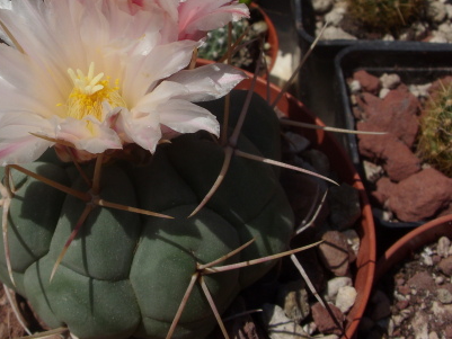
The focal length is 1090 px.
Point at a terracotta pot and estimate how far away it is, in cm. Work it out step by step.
Pixel: (268, 38)
Edge pixels: (197, 64), (275, 32)
Apparent size = sqrt((275 - 197)^2 + (64 - 32)^2) = 84 px
Real size ≈ 3.1 cm
Distance = focal length * real size / apparent size = 1090 * 3.1 / 84 = 40.2 cm
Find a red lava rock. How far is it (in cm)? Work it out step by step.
Pixel: (395, 114)
Edge pixels: (364, 96), (418, 128)
Apparent size = sqrt((418 - 364)^2 + (128 - 96)^2) = 63 px
Real size ≈ 2.0 cm
Distance = focal length * real size / apparent size = 1090 * 2.0 / 63 = 34.6 cm
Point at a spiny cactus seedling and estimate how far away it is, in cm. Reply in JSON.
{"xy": [140, 241], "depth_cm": 25.3}
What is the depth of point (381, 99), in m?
0.354
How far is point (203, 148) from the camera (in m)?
0.256
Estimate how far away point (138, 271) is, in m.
0.253
